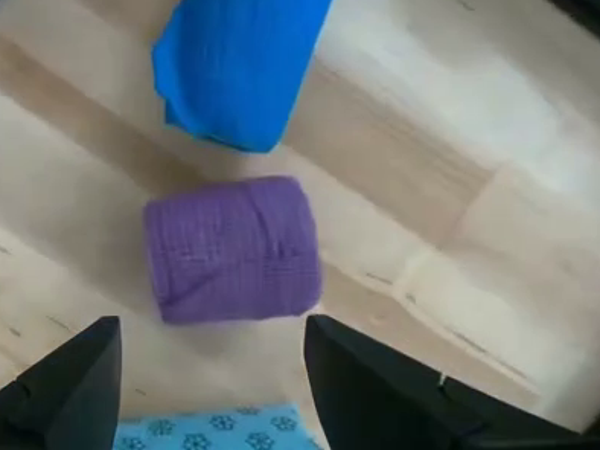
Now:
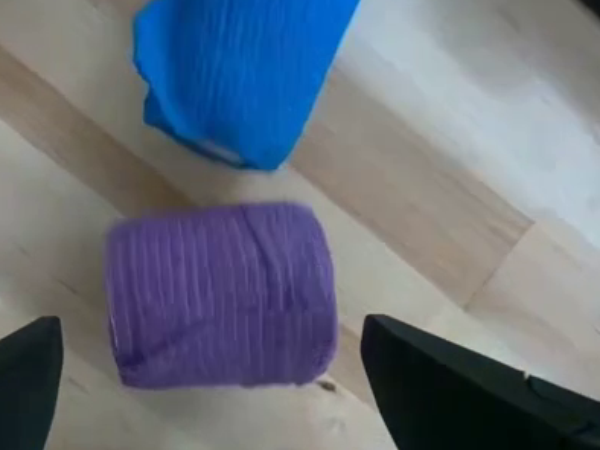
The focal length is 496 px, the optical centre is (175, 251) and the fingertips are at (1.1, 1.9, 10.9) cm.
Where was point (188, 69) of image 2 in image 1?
[195, 83]
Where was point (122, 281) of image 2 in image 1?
[159, 245]
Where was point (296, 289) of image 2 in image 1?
[286, 244]
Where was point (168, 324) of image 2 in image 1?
[193, 274]
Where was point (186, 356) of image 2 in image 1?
[209, 298]
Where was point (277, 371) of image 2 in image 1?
[278, 306]
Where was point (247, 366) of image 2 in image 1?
[254, 304]
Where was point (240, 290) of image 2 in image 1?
[245, 247]
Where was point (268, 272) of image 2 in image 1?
[266, 232]
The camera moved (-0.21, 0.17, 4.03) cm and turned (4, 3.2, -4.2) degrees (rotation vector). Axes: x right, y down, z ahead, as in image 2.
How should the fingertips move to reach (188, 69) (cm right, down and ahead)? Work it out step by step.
Match in image 1: (195, 83)
Lens distortion: small
With the camera's turn undone = (195, 83) rotated by (-4, -3.2, 4.2) degrees = (178, 122)
Parallax in y = 122 - 69 = 53 px
Pixels from centre = 122 - 251 = -129 px
Depth = (focal length * move down - pixels from centre * move ahead) / parallax = (496 * 0.17 - (-129) * 4.03) / 53 = (84.32 - (-519.87)) / 53 = 604.19 / 53 = 11.4 cm
Right of the camera = (x - centre x) * depth / focal length = (188 - 175) * 11.4 / 496 = 0.3 cm
Down from the camera = (y - centre y) * depth / focal length = (69 - 251) * 11.4 / 496 = -4.2 cm
Offset = (right, down, depth) - fingertips = (0.3, -4.2, 11.4) - (1.1, 1.9, 10.9) = (-0.8, -6.1, 0.5) cm
Is that point where the fingertips would close? no
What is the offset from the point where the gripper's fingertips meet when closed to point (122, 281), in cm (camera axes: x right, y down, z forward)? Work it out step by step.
Match in image 1: (159, 245)
Lens distortion: small
With the camera's turn undone = (159, 245) rotated by (-4, -3.2, 4.2) degrees = (130, 277)
Parallax in x = 130 - 122 = 8 px, too small to triangulate
Estimated depth ≈ 11.1 cm
Right of the camera = (x - centre x) * depth / focal length = (122 - 175) * 11.1 / 496 = -1.2 cm
Down from the camera = (y - centre y) * depth / focal length = (281 - 251) * 11.1 / 496 = 0.7 cm
Offset = (right, down, depth) - fingertips = (-1.2, 0.7, 11.1) - (1.1, 1.9, 10.9) = (-2.3, -1.2, 0.2) cm
Is that point where the fingertips would close? maybe
